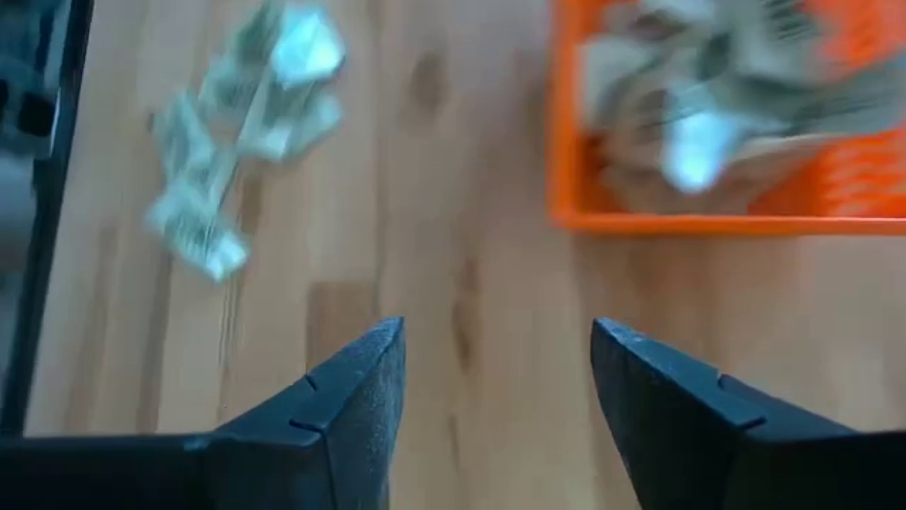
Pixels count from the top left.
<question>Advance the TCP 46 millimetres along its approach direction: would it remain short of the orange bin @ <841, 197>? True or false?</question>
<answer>true</answer>
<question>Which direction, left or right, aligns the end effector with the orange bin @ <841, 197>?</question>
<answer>I'd say right.</answer>
